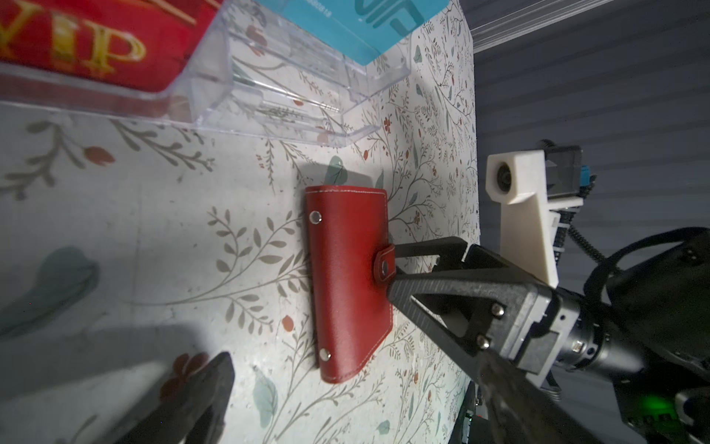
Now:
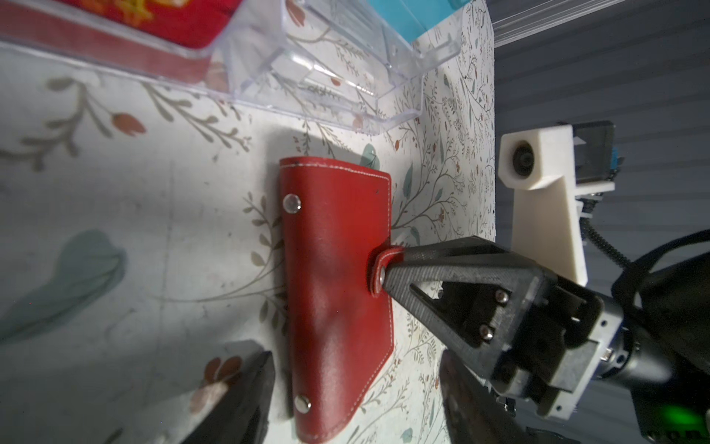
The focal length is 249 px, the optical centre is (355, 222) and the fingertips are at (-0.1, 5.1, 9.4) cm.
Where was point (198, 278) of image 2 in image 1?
[166, 284]
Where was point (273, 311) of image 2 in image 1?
[239, 311]
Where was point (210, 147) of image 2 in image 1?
[174, 170]
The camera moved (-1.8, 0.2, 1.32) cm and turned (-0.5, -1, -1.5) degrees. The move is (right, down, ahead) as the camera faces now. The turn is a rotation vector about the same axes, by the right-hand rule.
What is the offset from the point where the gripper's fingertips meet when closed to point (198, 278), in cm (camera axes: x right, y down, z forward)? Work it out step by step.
In image 1: (166, 284)
Lens distortion: small
With the camera's turn undone = (166, 284) rotated by (0.5, 1, 1.5) degrees = (172, 276)
Shift in x = 172 - 198 = -26 px
Pixels from centre = 172 - 355 = -183 px
Depth = (focal length * move right - pixels from centre * move ahead) / shift = (249 * (-1.8) - (-183) * 1.32) / (-26) = (-448.2 - (-241.56)) / (-26) = -206.64 / (-26) = 7.9 cm
Right of the camera = (x - centre x) * depth / focal length = (198 - 355) * 7.9 / 249 = -5.0 cm
Down from the camera = (y - centre y) * depth / focal length = (278 - 222) * 7.9 / 249 = 1.8 cm
Offset = (right, down, depth) - fingertips = (-5.0, 1.8, 7.9) - (-0.1, 5.1, 9.4) = (-4.9, -3.3, -1.5) cm
Would closing now pinch that exact spot? no
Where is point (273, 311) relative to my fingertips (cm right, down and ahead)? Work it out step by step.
In image 1: (239, 311)
Lens distortion: small
With the camera's turn undone = (239, 311) rotated by (0.5, 1, 1.5) degrees = (242, 305)
Shift in x = 242 - 273 = -31 px
Pixels from centre = 242 - 355 = -113 px
Depth = (focal length * move right - pixels from centre * move ahead) / shift = (249 * (-1.8) - (-113) * 1.32) / (-31) = (-448.2 - (-149.16)) / (-31) = -299.04 / (-31) = 9.6 cm
Right of the camera ≈ -3.2 cm
Down from the camera ≈ 3.2 cm
Offset = (right, down, depth) - fingertips = (-3.2, 3.2, 9.6) - (-0.1, 5.1, 9.4) = (-3.1, -1.9, 0.2) cm
Would closing now pinch that exact spot? maybe
